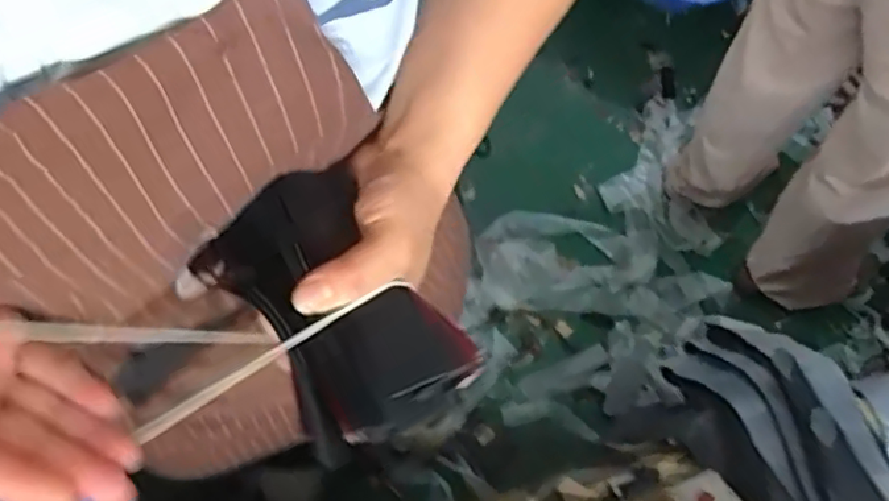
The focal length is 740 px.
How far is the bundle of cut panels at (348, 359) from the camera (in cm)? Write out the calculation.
Edge pixels: (257, 195), (416, 426)
True size ≈ 12.9 cm
Size in the image = √((416 − 257)² + (426 − 195)²) = 280 px
Distance from the camera = focal length × true size / size in the image = 740 × 12.9 / 280 = 34.1 cm
